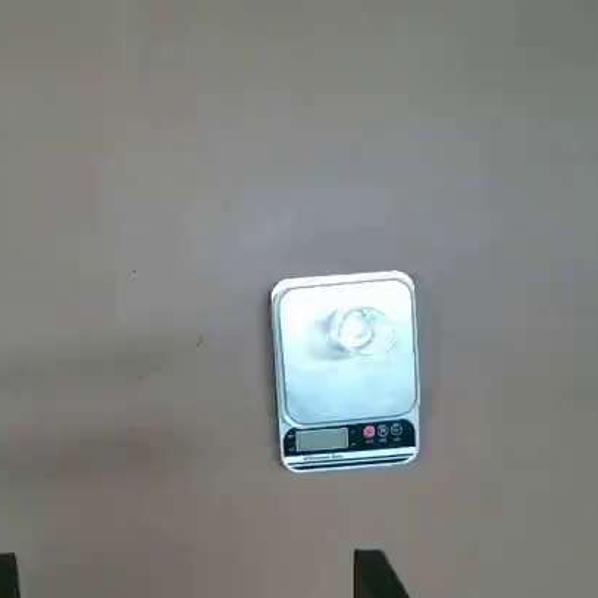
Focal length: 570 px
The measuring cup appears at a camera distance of 56.8 cm.
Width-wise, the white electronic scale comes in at 14.7 cm.
